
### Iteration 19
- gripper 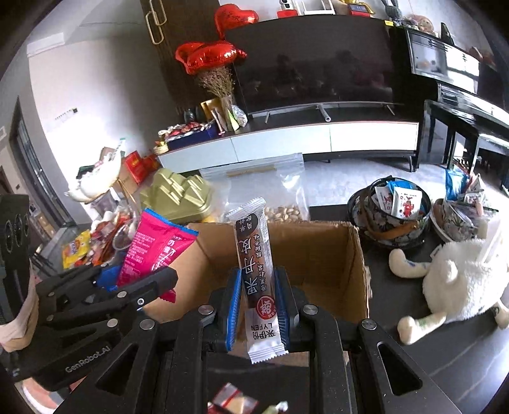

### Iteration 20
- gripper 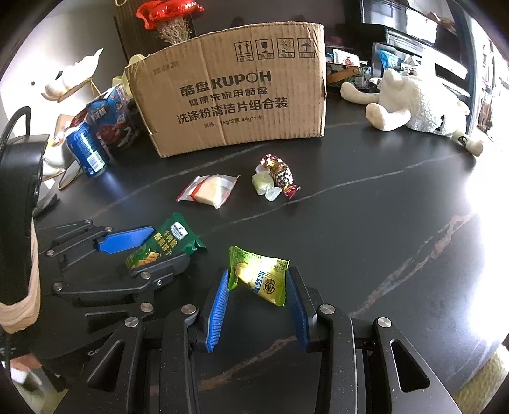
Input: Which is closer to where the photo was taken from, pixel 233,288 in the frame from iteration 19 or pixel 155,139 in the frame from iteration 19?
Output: pixel 233,288 in the frame from iteration 19
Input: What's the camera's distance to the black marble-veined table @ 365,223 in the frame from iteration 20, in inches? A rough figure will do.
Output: roughly 6 inches
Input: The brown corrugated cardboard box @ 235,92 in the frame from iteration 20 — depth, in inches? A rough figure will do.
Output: roughly 7 inches
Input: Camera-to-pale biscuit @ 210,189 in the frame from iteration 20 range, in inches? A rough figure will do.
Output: roughly 8 inches
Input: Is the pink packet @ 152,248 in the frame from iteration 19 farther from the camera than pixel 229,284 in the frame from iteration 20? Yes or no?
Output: yes
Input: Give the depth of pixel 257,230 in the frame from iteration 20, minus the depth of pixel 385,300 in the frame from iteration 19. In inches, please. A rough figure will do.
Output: -4 inches
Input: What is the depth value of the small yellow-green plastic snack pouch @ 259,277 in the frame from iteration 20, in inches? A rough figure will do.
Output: roughly 5 inches
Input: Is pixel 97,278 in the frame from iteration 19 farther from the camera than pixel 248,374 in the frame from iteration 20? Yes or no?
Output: yes
